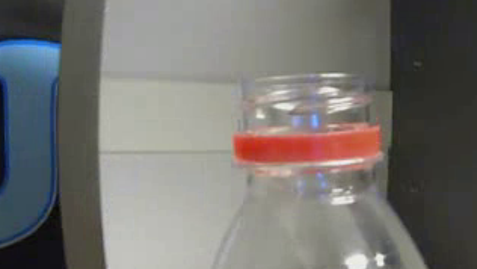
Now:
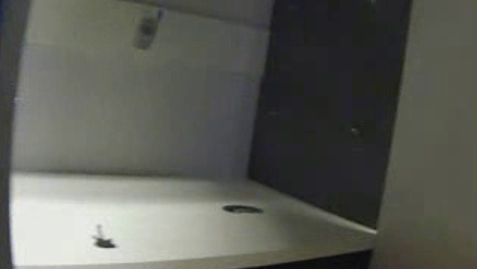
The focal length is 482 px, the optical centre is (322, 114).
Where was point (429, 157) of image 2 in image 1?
out of view
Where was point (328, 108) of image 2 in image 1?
out of view
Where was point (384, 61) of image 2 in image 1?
out of view
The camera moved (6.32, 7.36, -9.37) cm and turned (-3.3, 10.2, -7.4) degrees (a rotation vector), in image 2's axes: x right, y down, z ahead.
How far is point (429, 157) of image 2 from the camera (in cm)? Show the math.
Same point in image 1: out of view, so can't triangulate
Depth ≈ 43.4 cm
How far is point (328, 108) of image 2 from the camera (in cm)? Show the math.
Same point in image 1: out of view, so can't triangulate
Depth ≈ 57.0 cm
